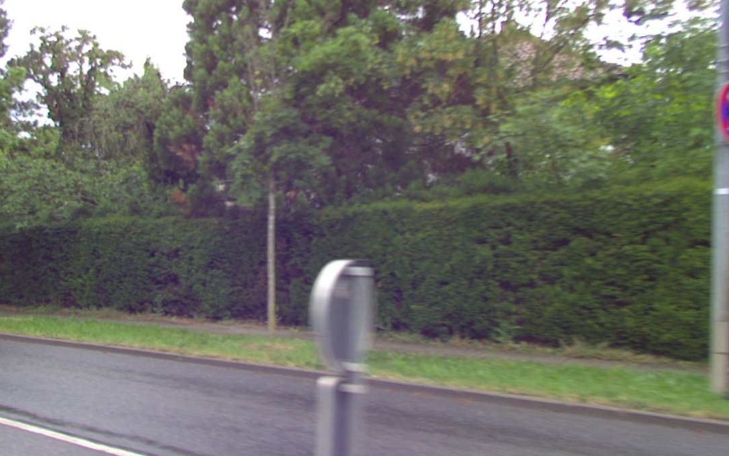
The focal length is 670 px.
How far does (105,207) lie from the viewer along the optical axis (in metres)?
15.9

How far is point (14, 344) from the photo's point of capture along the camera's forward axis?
36.2 ft

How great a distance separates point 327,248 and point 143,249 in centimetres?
475

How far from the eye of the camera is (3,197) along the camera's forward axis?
45.9 ft

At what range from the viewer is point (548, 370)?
28.0ft

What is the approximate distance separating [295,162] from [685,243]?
206 inches

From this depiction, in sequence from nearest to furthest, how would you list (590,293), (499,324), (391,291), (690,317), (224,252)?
(690,317), (590,293), (499,324), (391,291), (224,252)

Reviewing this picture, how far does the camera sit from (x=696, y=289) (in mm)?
9519

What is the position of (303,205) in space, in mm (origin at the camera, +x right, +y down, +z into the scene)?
(-1119, -403, 12343)

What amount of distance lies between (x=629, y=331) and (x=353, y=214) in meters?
4.52

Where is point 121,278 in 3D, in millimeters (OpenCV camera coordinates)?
(-5593, 1126, 14907)

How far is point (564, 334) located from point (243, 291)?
5.96 m

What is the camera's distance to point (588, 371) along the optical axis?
8335mm

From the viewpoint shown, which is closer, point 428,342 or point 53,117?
point 428,342

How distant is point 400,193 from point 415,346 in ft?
9.99

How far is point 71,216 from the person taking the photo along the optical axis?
592 inches

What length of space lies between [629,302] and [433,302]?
275 centimetres

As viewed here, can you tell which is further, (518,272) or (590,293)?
(518,272)

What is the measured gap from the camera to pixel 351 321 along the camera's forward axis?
477 inches

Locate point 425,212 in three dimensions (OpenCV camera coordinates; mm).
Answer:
(947, -244, 11362)

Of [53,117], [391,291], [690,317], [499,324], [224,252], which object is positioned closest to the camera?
[690,317]

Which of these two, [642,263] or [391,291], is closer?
[642,263]

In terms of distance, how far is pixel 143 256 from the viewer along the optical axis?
1439 cm
